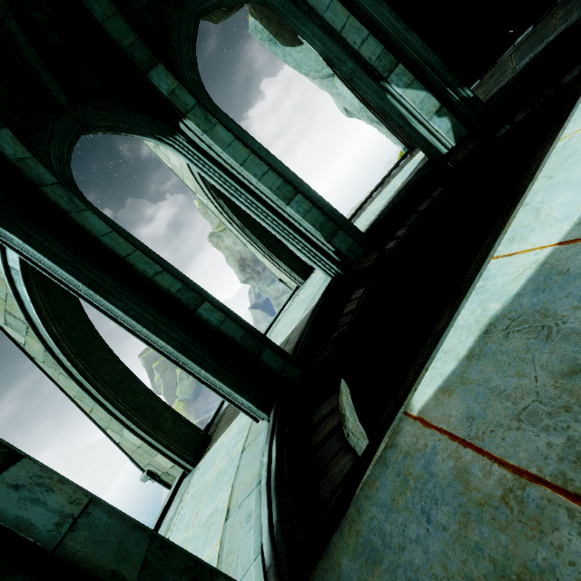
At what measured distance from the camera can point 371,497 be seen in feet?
6.68

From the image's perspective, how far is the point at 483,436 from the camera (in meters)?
1.68

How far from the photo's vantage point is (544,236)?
231 centimetres

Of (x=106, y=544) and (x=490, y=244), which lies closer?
(x=106, y=544)

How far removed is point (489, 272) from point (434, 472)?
1.73 metres

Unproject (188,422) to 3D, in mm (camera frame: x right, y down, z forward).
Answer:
(-2266, 2931, 6445)

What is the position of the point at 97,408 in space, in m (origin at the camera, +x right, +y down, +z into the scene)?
(-3.91, 2.38, 5.89)

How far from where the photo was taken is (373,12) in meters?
5.45

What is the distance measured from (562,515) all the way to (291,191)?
5940mm

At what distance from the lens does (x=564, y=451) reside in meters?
1.34

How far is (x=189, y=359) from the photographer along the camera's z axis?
163 inches

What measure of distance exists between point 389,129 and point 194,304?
8.61 metres

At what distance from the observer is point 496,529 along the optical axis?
1354 millimetres

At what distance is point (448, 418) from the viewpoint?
6.41ft

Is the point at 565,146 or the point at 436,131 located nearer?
the point at 565,146

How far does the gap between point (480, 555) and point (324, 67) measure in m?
10.8

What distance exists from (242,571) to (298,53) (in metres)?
11.4

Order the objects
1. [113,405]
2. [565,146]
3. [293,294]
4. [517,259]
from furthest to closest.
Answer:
[293,294]
[113,405]
[565,146]
[517,259]

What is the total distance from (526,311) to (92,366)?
645 cm

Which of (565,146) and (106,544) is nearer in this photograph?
(106,544)

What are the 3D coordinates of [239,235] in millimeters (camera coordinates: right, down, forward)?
(-1749, -1873, 9906)

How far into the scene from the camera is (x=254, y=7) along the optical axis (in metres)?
8.24

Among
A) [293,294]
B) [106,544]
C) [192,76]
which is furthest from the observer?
[293,294]
